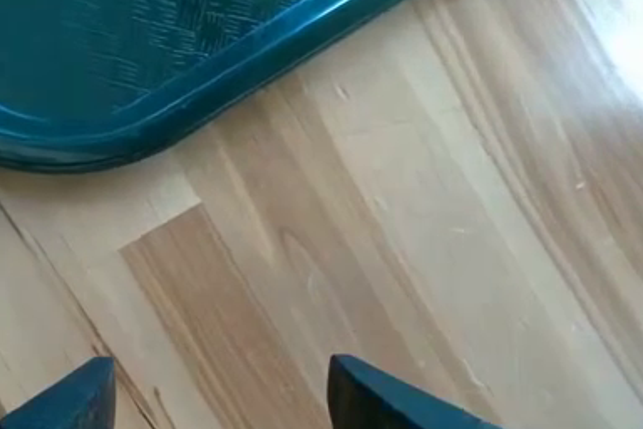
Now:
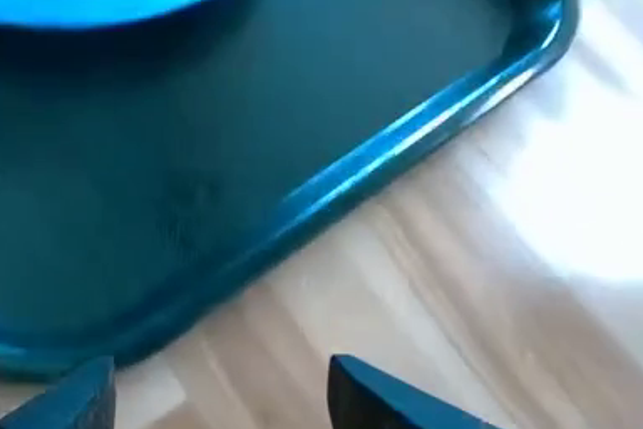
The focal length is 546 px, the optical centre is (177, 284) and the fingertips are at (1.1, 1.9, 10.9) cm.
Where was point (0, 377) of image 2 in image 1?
[3, 165]
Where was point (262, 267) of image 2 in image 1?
[293, 58]
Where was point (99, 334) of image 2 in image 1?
[104, 124]
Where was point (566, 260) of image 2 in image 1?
out of view
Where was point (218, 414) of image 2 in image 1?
[229, 221]
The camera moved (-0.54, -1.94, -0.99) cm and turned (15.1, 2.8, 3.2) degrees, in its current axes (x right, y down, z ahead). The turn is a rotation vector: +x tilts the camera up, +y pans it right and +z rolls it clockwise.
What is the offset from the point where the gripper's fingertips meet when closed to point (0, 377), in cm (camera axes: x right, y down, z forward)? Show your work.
In image 1: (3, 165)
Lens distortion: small
Without the rotation = (3, 165) rotated by (-15.1, -2.8, -3.2) degrees = (-26, 321)
Shift in y = 321 - 377 = -56 px
Pixels from centre = 321 - 284 = 37 px
Depth = (focal length * move down - pixels from centre * move ahead) / shift = (546 * (-1.94) - 37 * (-0.99)) / (-56) = (-1059.24 - (-36.63)) / (-56) = -1022.61 / (-56) = 18.3 cm
Right of the camera = (x - centre x) * depth / focal length = (0 - 177) * 18.3 / 546 = -5.9 cm
Down from the camera = (y - centre y) * depth / focal length = (377 - 284) * 18.3 / 546 = 3.1 cm
From the fingertips = (right, down, depth) - fingertips = (-5.9, 3.1, 18.3) - (1.1, 1.9, 10.9) = (-7.0, 1.2, 7.4) cm
Is that point where the fingertips would close? no
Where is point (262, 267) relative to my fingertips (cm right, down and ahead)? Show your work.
In image 1: (293, 58)
Lens distortion: small
Without the rotation = (293, 58) rotated by (-15.1, -2.8, -3.2) degrees = (250, 210)
Shift in y = 210 - 267 = -57 px
Pixels from centre = 210 - 284 = -74 px
Depth = (focal length * move down - pixels from centre * move ahead) / shift = (546 * (-1.94) - (-74) * (-0.99)) / (-57) = (-1059.24 - 73.26) / (-57) = -1132.5 / (-57) = 19.9 cm
Right of the camera = (x - centre x) * depth / focal length = (262 - 177) * 19.9 / 546 = 3.1 cm
Down from the camera = (y - centre y) * depth / focal length = (267 - 284) * 19.9 / 546 = -0.6 cm
From the fingertips = (right, down, depth) - fingertips = (3.1, -0.6, 19.9) - (1.1, 1.9, 10.9) = (2.0, -2.5, 9.0) cm
Is that point where the fingertips would close? no
